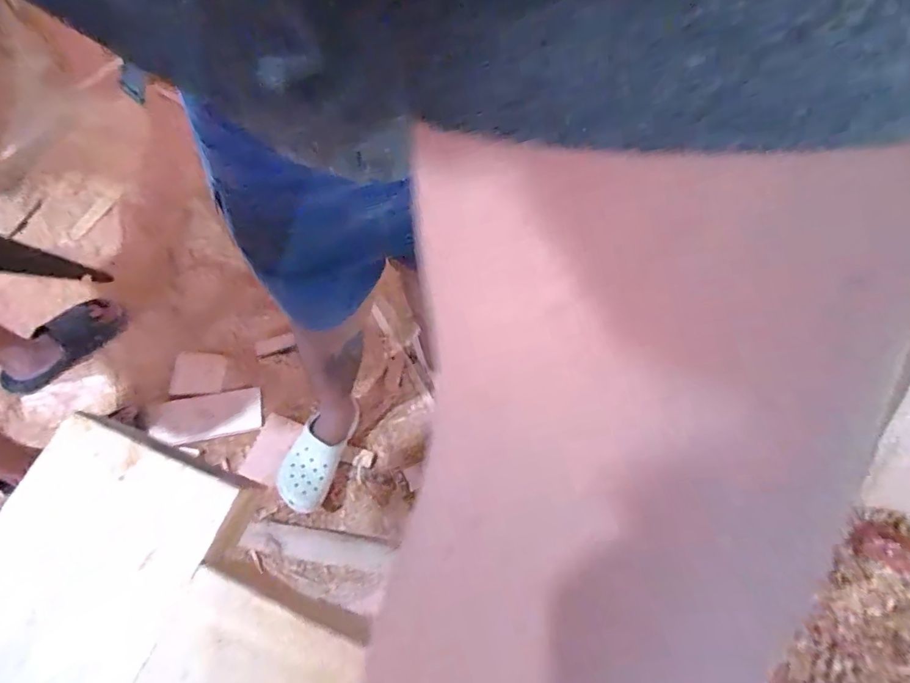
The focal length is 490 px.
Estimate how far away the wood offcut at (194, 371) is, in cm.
116.6
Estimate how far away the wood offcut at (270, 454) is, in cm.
107.6
